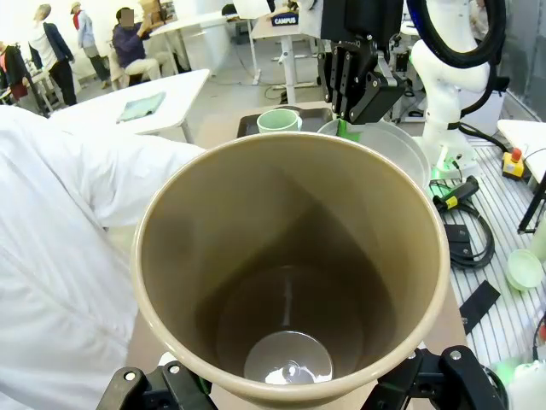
the dark label near 286,19–pixel 95,296 distance (meters):
2.388
farther from camera (pixel 223,140 vs the dark label near 286,19):
dark label near 286,19
farther from lens, pixel 510,244 or pixel 511,180:
pixel 511,180
dist pixel 223,140 to pixel 511,180 (meters):
0.994
pixel 450,84 z distance from camera (meters):
0.724
pixel 55,307 distance to camera (meters):
0.360
real distance pixel 101,301 to pixel 55,307 (meters):
0.104
